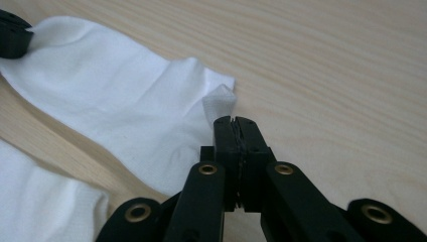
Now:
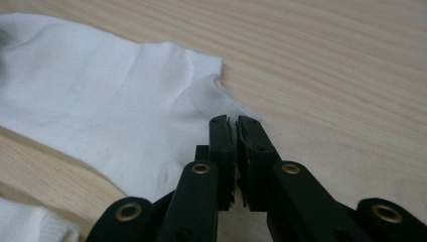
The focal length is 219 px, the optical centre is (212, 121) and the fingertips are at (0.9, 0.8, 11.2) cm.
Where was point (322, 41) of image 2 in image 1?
[313, 55]
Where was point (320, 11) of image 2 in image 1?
[312, 30]
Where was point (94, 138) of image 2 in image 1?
[115, 126]
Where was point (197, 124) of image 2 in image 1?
[207, 125]
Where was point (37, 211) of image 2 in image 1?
[71, 182]
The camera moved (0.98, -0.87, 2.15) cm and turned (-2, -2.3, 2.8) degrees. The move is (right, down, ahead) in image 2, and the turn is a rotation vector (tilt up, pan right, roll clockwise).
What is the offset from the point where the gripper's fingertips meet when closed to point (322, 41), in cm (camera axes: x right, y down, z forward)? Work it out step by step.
In image 1: (313, 55)
Lens distortion: small
Corrected for the turn = (313, 55) rotated by (2, 2.3, -2.8) degrees = (321, 40)
Shift in x = 321 - 322 = -1 px, too small to triangulate
Depth ≈ 14.8 cm
Right of the camera = (x - centre x) · depth / focal length = (322 - 212) · 14.8 / 219 = 7.4 cm
Down from the camera = (y - centre y) · depth / focal length = (41 - 121) · 14.8 / 219 = -5.4 cm
From the fingertips = (right, down, depth) - fingertips = (7.4, -5.4, 14.8) - (0.9, 0.8, 11.2) = (6.5, -6.2, 3.6) cm
Between the fingers? no
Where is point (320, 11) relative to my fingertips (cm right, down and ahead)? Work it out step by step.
In image 1: (312, 30)
Lens distortion: small
Corrected for the turn = (312, 30) rotated by (2, 2.3, -2.8) degrees = (320, 14)
Shift in y = 14 - 11 = 3 px, too small to triangulate
Depth ≈ 16.2 cm
Right of the camera = (x - centre x) · depth / focal length = (320 - 212) · 16.2 / 219 = 8.0 cm
Down from the camera = (y - centre y) · depth / focal length = (11 - 121) · 16.2 / 219 = -8.1 cm
From the fingertips = (right, down, depth) - fingertips = (8.0, -8.1, 16.2) - (0.9, 0.8, 11.2) = (7.1, -8.9, 5.0) cm
Between the fingers? no
